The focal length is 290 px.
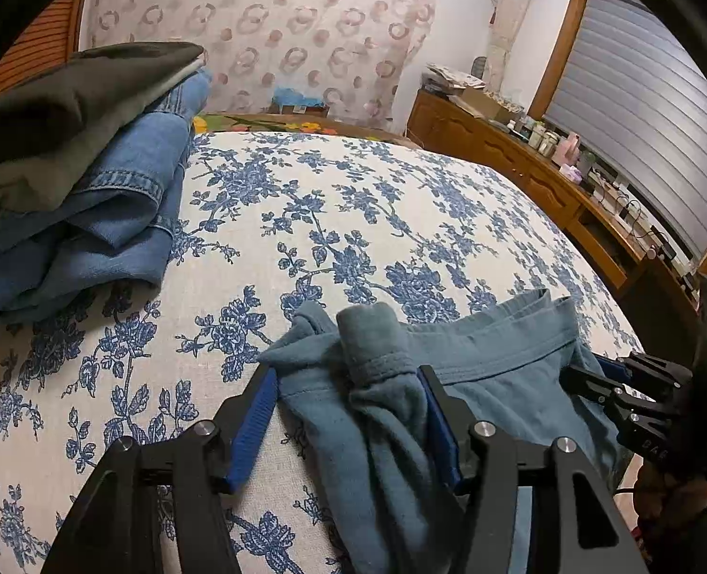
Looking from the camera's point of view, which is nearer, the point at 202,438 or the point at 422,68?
the point at 202,438

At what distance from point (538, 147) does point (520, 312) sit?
1.79m

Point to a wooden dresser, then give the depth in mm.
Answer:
(542,172), 1152 mm

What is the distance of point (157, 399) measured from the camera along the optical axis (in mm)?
98

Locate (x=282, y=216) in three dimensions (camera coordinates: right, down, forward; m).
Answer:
(-0.049, -0.049, 0.198)

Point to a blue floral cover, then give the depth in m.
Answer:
(352, 210), 0.225 m

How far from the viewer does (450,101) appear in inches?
64.16

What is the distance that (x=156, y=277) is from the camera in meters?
0.13

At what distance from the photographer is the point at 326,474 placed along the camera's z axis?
0.09 metres

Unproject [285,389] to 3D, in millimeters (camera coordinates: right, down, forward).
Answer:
(-27, 41, 110)

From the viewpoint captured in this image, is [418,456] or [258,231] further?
[258,231]

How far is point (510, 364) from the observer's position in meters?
0.15

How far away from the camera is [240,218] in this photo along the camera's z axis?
0.19 meters

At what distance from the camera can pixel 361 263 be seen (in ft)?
0.61

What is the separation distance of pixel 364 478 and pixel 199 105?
0.873 ft

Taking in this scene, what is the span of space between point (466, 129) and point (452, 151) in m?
0.18

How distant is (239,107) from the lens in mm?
1530

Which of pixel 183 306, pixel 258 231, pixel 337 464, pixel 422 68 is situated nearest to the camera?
pixel 337 464

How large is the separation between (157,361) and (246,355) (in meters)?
0.04
